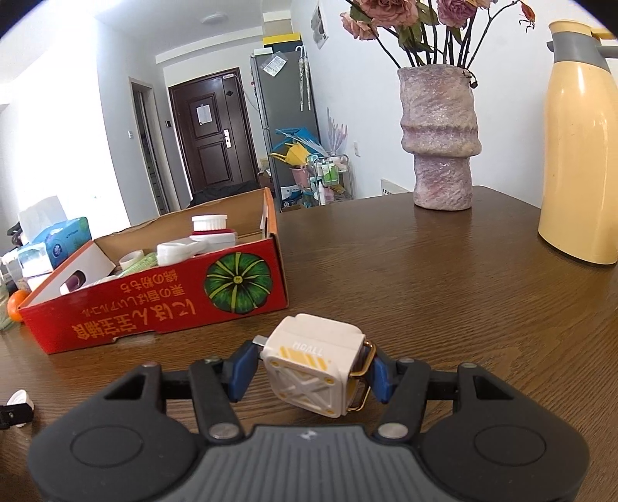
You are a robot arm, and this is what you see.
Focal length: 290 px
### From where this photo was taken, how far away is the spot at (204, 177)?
Around 4.276 m

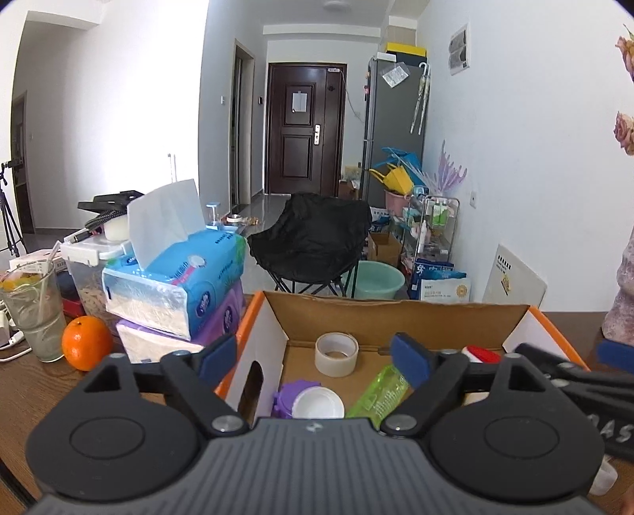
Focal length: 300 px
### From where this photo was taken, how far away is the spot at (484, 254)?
Around 1.384 m

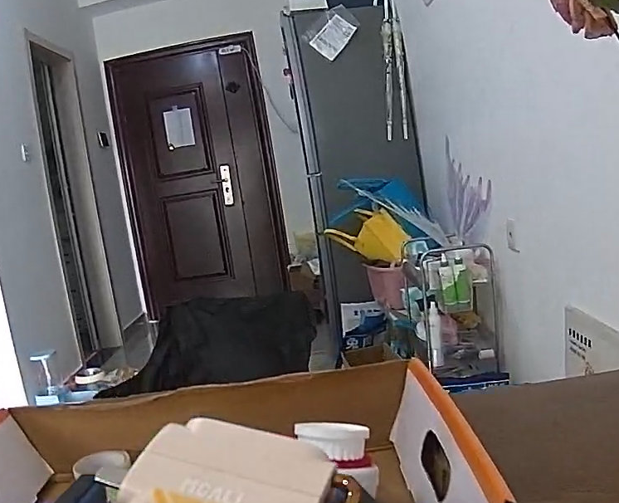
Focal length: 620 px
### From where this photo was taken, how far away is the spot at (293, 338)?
Around 1.643 m

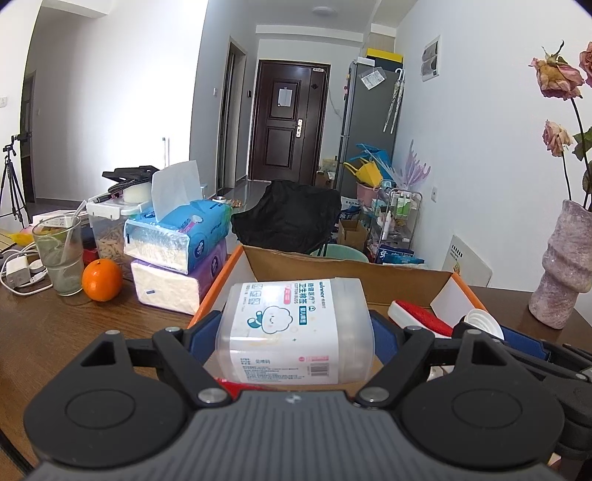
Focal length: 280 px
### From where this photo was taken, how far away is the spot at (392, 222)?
Around 1.881 m

